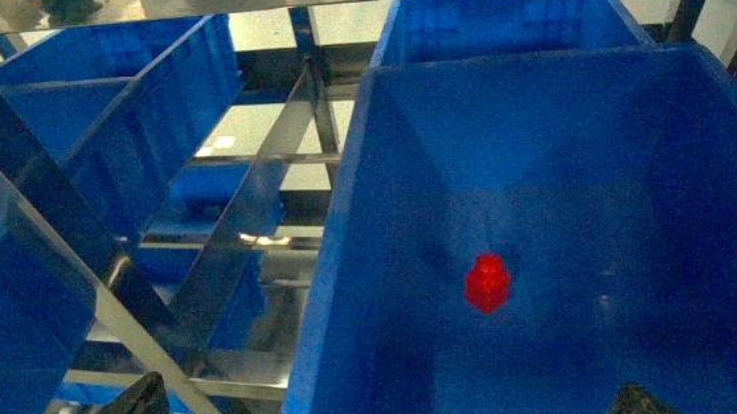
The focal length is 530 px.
The real width of the small red block is roughly 5.1 cm.
